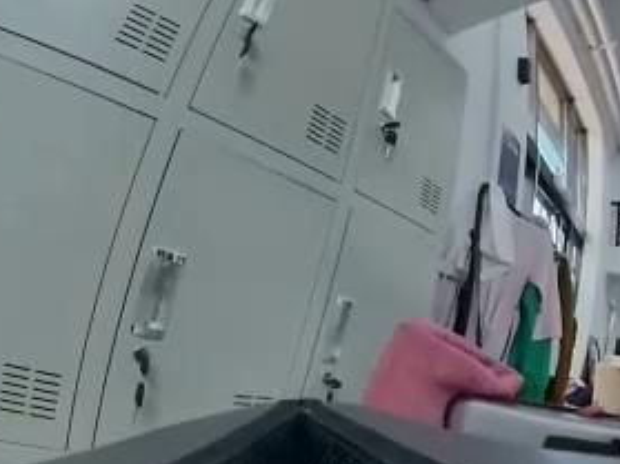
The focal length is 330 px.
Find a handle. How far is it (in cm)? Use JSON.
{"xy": [161, 283], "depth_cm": 38.5}
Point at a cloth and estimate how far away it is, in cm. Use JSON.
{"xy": [427, 367], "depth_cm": 15.0}
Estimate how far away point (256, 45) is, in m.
0.44
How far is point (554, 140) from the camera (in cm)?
347.7
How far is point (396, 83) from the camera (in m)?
0.60
